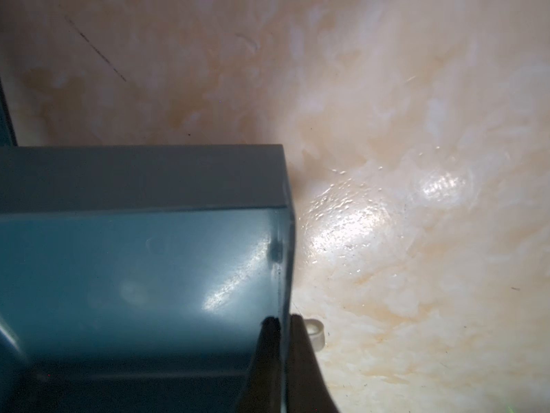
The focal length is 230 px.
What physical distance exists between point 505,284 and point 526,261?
22 mm

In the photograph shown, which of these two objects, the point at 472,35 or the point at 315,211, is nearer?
the point at 472,35

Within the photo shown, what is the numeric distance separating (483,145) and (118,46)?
21.7 cm

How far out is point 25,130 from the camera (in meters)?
0.183

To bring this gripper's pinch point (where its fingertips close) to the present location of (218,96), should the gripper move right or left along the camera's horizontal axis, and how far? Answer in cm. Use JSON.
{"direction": "left", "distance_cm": 3.7}

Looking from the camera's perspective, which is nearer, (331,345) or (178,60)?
(178,60)

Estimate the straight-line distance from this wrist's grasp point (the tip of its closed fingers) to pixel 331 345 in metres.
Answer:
0.178

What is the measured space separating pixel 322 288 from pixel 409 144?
12.8cm

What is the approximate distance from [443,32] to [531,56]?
1.63 inches

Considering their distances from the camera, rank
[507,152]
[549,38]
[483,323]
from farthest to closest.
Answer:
[483,323] → [507,152] → [549,38]

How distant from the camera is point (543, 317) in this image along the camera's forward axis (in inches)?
6.77

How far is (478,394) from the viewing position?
0.233 meters

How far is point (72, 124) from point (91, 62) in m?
0.049

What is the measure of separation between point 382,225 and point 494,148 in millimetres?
72

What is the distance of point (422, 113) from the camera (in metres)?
0.123

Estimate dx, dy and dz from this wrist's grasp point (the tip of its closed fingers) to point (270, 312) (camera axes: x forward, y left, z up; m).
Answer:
(0.054, 0.005, -0.014)

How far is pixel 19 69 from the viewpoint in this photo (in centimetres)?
15.9

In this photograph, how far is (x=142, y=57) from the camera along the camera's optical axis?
0.139 m

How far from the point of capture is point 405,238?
0.163m

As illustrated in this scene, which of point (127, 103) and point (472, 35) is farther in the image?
point (127, 103)

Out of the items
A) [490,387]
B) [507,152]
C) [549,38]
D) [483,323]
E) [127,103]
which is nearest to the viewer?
[549,38]

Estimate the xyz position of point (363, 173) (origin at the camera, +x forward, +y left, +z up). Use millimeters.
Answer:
(145, -56, 20)

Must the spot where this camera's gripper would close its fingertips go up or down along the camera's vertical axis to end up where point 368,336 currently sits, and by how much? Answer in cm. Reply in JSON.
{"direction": "down", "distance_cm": 6.6}

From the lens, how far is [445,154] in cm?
13.0

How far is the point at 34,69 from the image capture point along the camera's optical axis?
15.7 cm

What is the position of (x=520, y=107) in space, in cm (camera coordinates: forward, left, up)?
(11.3, -12.4, 4.6)

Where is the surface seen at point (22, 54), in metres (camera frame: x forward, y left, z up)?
(0.154, 0.166, 0.093)
